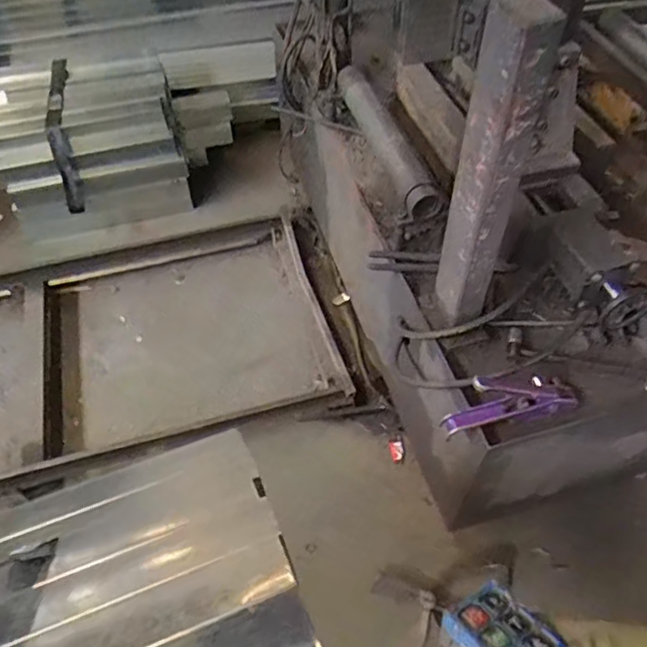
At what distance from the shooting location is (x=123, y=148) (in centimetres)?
213.7

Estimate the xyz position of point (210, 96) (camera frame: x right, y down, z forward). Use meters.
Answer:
(-0.431, -0.861, 2.212)

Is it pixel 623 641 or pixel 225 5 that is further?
pixel 225 5

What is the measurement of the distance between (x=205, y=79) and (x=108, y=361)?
1.459m

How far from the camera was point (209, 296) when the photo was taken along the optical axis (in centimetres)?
197.3

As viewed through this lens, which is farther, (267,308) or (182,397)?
(267,308)

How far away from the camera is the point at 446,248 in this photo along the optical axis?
1.122 metres

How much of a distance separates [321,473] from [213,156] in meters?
1.354

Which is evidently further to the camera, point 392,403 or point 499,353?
point 392,403

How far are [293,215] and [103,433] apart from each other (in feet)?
3.101

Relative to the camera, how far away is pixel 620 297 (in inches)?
41.89

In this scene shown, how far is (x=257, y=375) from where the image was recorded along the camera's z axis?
1.706m

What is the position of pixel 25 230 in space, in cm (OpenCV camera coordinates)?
(-110.1, -34.2, 215.2)

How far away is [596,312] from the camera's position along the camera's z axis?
45.61 inches

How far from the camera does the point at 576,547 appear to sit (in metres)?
1.419

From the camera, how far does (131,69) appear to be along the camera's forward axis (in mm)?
2051

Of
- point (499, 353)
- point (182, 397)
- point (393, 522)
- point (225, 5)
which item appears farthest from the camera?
point (225, 5)

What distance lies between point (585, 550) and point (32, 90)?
2288 mm

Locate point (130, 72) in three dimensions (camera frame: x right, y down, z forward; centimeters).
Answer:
(-68.3, -88.5, 205.4)

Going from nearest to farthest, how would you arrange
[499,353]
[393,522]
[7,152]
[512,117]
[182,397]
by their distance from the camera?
[512,117] → [499,353] → [393,522] → [182,397] → [7,152]

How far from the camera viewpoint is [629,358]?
1.154m

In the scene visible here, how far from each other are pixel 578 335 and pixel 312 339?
763mm

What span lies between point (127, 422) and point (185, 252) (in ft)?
2.227
